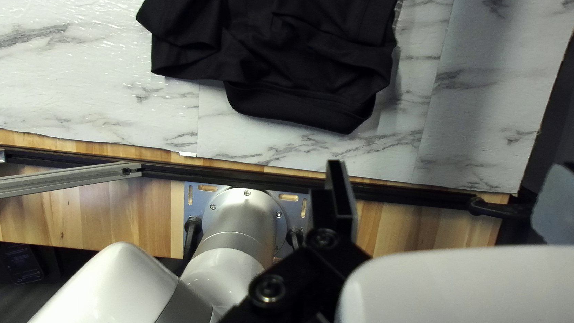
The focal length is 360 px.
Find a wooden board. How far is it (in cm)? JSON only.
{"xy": [117, 210], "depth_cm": 54.5}
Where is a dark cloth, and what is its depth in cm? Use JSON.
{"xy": [285, 37], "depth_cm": 44.0}
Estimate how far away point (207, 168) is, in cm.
51.8
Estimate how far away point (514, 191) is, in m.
0.519
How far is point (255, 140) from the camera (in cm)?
50.1
